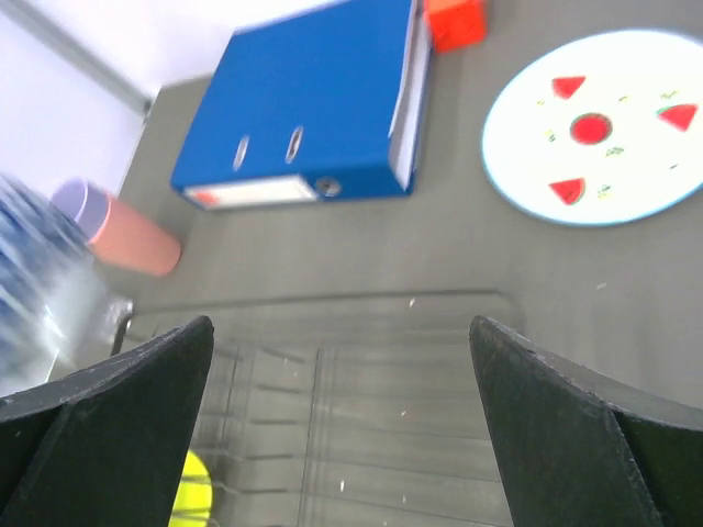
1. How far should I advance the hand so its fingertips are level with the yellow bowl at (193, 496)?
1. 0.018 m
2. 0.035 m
1
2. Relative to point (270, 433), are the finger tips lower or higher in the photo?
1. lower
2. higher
2
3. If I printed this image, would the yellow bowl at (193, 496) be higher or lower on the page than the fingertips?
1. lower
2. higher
1
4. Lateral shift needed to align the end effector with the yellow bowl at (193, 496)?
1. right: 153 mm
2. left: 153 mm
2
